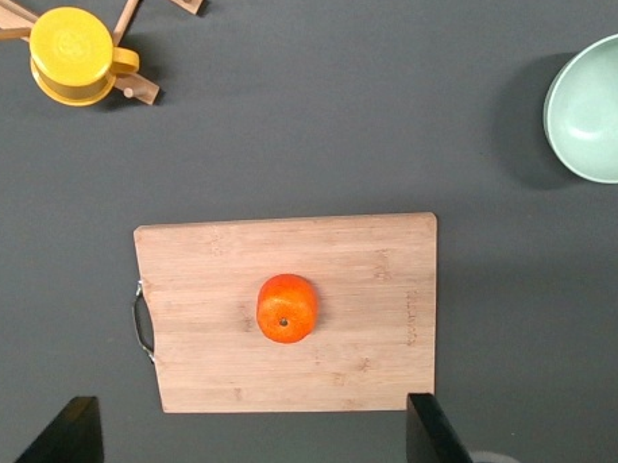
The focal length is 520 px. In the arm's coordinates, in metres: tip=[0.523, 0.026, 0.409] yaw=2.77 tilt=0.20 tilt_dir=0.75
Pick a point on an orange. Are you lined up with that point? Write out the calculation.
Orange: at (286, 313)
Where the gripper would land: (312, 187)
Error right in the image ≈ -0.024 m
Error up in the image ≈ -0.118 m
Image right, in the arm's axes = (cos(yaw), sin(yaw)) = (cos(2.77), sin(2.77)) = (-0.932, 0.363)
Image up, in the arm's axes = (-sin(yaw), cos(yaw)) = (-0.363, -0.932)
Move = error right · image right + error up · image up = -0.024 · (-0.932, 0.363) + (-0.118) · (-0.363, -0.932) = (0.065, 0.101) m
New position = tip + move = (0.523, 0.026) + (0.065, 0.101) = (0.588, 0.127) m
Distance to move = √(0.065² + 0.101²) = 0.120 m
Lined up (within 0.02 m)? 0.120 ≥ 0.02, so no
